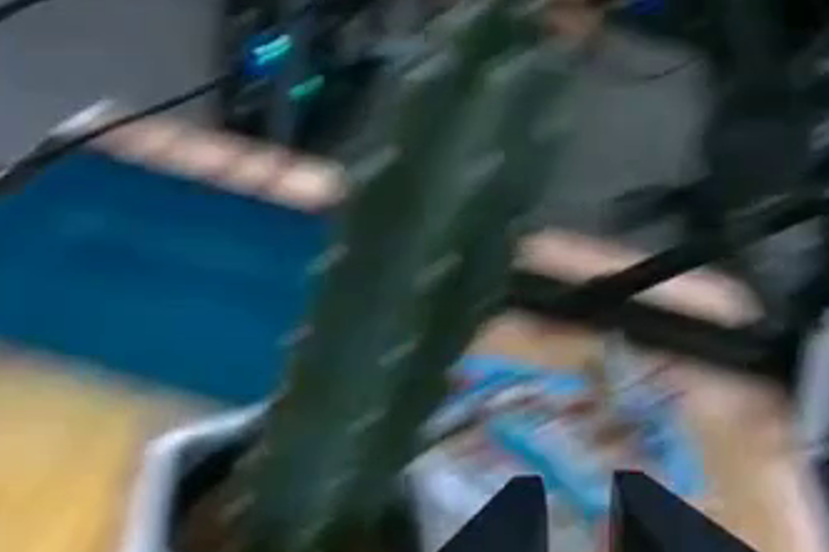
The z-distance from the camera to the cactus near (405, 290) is 10.0 inches.
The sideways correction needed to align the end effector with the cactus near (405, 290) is 1.7 inches to the left.
